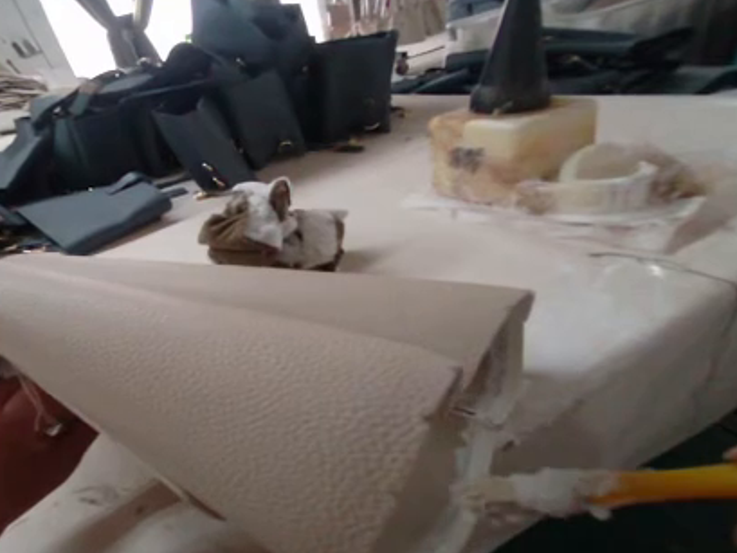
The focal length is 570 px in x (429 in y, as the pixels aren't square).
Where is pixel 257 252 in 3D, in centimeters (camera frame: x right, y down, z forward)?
(-9.1, -2.7, 47.8)

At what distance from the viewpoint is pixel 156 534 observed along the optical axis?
29.3cm

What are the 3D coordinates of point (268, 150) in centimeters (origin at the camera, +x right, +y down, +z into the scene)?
(-15.8, -26.8, 92.3)

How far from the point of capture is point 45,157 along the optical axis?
0.94 meters

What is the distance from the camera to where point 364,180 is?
2.644 feet

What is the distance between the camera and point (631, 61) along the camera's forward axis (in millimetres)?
1370

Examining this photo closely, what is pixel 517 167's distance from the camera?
63.4 centimetres

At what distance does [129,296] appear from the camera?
0.520ft

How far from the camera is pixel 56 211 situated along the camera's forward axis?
2.470 ft

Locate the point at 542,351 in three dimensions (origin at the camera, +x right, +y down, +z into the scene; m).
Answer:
(0.110, 0.069, 0.439)

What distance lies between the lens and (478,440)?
13.48 inches

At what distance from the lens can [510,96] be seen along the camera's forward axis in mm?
617
